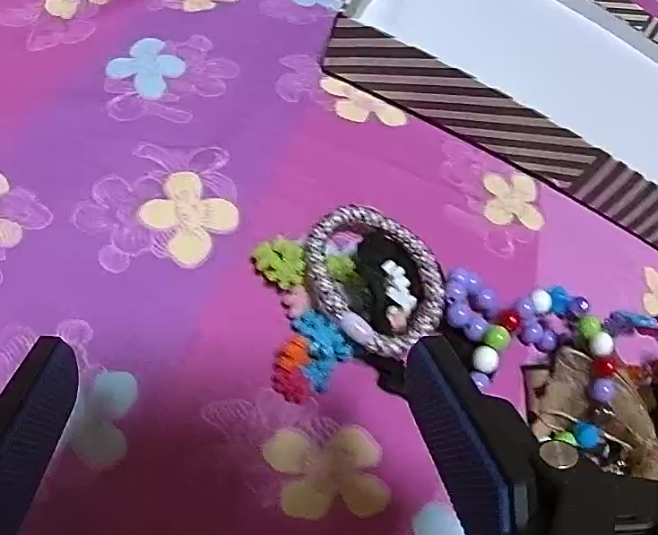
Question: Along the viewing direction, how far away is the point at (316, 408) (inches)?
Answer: It's 7.5 inches away.

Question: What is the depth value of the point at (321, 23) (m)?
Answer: Close to 0.293 meters.

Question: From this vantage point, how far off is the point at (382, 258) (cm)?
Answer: I'd estimate 20.8 centimeters.

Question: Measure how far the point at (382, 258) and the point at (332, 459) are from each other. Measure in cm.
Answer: Around 7.6 centimeters, point to point.

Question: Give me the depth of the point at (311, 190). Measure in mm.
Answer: The point at (311, 190) sits about 234 millimeters away.

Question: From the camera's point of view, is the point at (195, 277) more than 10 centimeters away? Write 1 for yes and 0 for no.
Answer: 1

